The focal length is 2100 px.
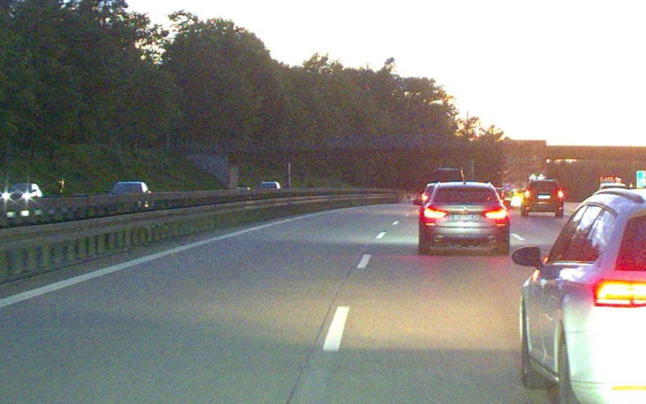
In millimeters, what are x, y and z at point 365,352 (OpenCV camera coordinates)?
(361, 1267, 17859)

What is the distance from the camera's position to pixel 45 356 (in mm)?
17577

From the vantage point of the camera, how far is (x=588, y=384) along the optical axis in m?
11.9

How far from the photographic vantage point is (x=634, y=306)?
10.3m

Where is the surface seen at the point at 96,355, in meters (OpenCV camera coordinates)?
(-1.88, 1.26, 17.50)

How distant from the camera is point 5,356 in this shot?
17.3 meters

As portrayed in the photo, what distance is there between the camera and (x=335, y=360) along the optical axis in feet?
56.1

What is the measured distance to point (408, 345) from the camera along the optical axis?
18.7m

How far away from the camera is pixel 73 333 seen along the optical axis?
65.4ft

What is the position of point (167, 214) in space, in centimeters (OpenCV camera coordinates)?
(-350, 28, 4754)

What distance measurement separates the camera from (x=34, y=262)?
33322 millimetres

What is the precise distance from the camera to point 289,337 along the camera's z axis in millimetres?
19425

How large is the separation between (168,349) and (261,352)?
101cm

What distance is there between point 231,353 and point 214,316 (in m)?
4.54

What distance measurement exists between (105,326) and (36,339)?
201 cm
